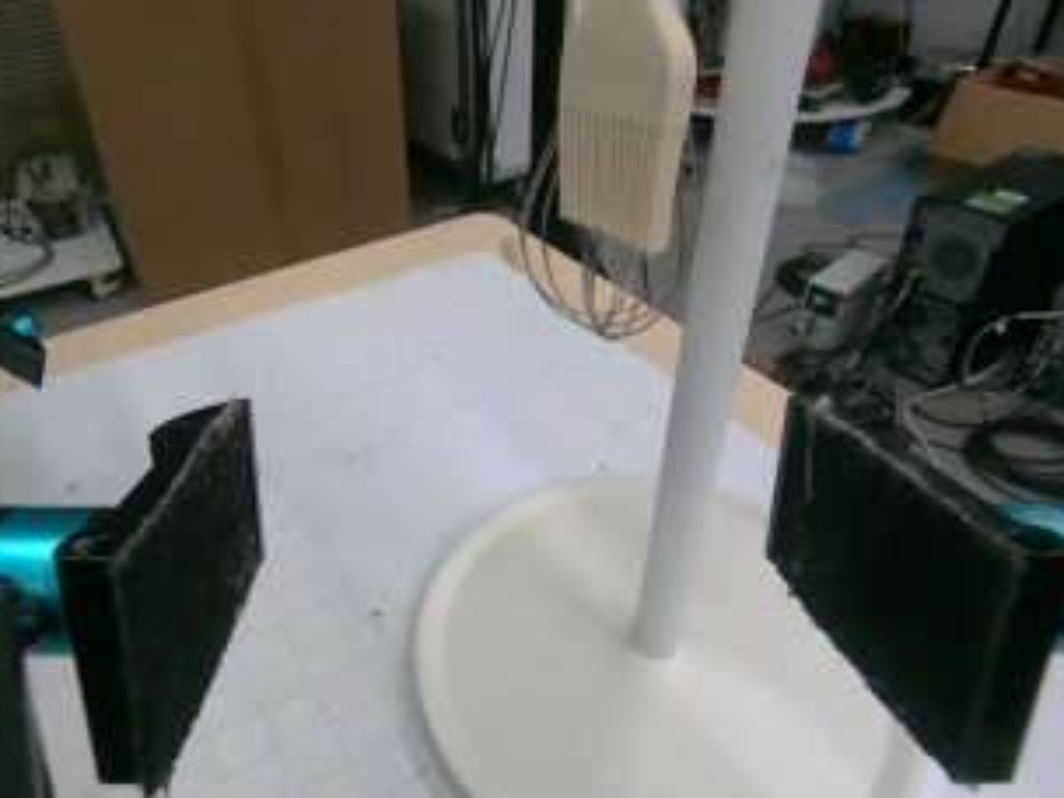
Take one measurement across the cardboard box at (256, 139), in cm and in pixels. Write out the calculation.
True size: about 72.1 cm
Edge pixels: (99, 151), (399, 129)
Size in the image = sqrt((399 - 99)^2 + (151 - 129)^2) = 301 px
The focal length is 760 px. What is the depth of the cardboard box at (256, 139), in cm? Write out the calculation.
Depth = focal length * true size / size in the image = 760 * 72.1 / 301 = 182.0 cm
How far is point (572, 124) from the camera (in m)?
0.176
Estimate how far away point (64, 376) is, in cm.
53.6
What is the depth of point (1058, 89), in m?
2.087
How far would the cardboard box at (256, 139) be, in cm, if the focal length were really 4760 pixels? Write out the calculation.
Depth = focal length * true size / size in the image = 4760 * 72.1 / 301 = 1140.2 cm
